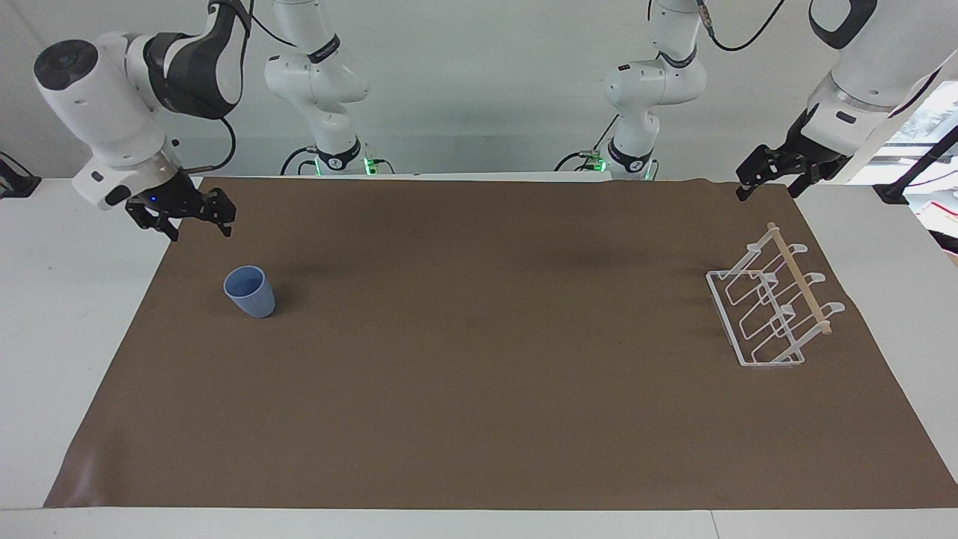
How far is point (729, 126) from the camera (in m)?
1.898
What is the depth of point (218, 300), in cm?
101.0
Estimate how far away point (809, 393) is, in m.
0.917
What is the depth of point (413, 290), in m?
1.035
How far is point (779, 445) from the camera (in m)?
0.855
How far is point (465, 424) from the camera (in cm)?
86.6
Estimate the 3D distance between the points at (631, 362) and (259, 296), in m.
0.765
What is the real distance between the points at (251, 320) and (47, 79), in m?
0.569
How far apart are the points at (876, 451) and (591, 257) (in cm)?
64.4
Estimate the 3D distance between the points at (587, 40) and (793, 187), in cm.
106.5
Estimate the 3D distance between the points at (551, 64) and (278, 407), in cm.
141.7
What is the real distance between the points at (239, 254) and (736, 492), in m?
1.135
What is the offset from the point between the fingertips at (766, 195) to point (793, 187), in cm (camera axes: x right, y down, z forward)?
4.3, -1.2, -0.3
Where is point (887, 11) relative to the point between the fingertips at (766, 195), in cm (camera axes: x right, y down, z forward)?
-2.8, -15.6, -25.4
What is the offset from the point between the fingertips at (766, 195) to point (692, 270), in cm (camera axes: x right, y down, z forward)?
3.2, 12.4, 32.6
